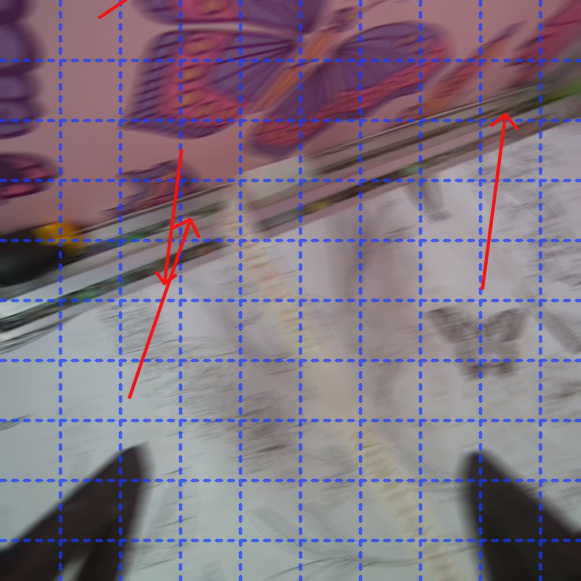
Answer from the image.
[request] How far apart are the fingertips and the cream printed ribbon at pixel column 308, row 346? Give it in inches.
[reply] Approx. 5.1 inches.
